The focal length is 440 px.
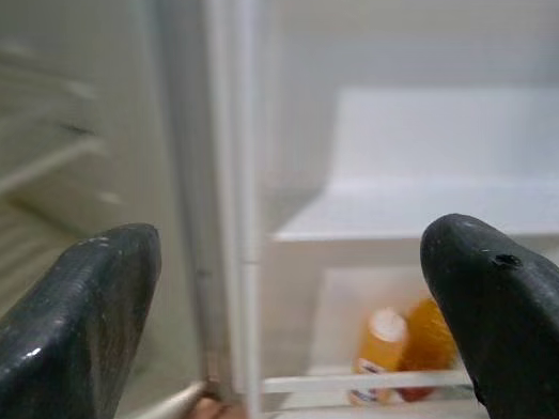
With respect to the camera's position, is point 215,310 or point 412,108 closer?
point 412,108

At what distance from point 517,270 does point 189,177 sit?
0.343 meters

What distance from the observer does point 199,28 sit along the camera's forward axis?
296 mm

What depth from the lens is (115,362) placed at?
7.6cm

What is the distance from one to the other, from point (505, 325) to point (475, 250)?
0.015 metres

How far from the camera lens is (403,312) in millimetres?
516

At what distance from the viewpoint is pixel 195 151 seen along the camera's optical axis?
0.367 meters

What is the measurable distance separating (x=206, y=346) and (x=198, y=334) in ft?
0.069

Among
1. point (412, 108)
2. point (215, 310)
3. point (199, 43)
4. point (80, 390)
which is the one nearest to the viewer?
point (80, 390)

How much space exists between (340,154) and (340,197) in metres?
0.042

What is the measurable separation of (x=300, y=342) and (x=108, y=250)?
511 millimetres

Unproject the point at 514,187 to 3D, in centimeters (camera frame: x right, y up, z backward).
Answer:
(22.0, 2.0, -40.9)

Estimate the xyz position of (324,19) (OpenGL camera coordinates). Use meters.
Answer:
(0.031, 0.131, -0.303)

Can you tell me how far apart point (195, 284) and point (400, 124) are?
28.0cm

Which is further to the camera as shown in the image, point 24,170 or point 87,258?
point 24,170

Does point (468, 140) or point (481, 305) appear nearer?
point (481, 305)

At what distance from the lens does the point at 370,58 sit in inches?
12.91

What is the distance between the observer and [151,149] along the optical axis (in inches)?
15.54

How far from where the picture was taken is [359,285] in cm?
49.6

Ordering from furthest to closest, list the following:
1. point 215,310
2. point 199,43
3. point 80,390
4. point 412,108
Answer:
point 215,310
point 412,108
point 199,43
point 80,390

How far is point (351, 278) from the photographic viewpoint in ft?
1.607

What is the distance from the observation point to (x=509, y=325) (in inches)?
2.78

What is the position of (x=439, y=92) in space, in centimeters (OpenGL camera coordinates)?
(12.8, 9.3, -34.9)
